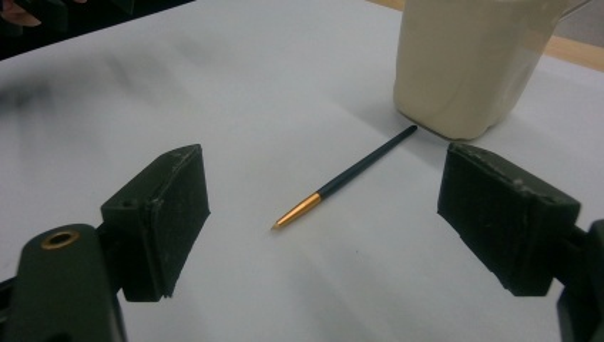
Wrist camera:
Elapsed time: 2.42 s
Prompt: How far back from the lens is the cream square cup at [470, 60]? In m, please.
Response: 0.193 m

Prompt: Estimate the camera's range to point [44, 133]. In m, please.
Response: 0.309 m

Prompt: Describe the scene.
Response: A thin dark stick with a golden, pointed end lies on a white surface between two black gripper fingers. A cream container with rounded corners stands behind it at the upper right. A strip of light brown shows beyond the white surface, and the upper left corner is dark.

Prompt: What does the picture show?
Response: A gripper's black fingers are open over a white surface holding a slim dark and gold brush-like object and a cream container.

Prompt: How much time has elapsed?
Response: 2.42 seconds

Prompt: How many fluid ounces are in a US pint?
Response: There are 16 US fluid ounces in a US pint.

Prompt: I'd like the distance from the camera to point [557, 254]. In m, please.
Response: 0.070 m

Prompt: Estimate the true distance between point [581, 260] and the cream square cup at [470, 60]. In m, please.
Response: 0.163 m

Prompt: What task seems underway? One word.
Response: Grasping

